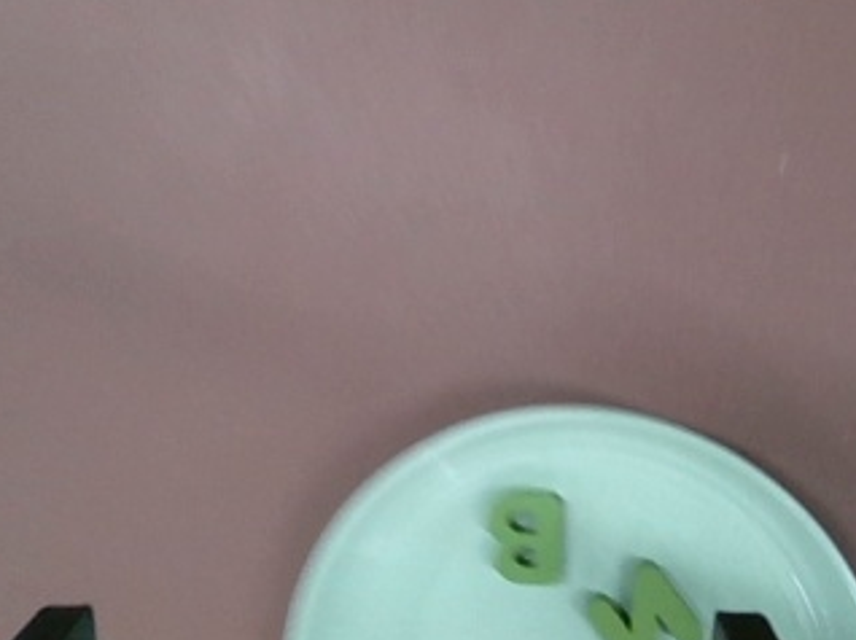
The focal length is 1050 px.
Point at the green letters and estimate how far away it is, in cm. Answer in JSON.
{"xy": [531, 536], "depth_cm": 36.2}
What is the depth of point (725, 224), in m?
0.359
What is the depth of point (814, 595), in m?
0.344
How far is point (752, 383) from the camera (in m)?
0.359
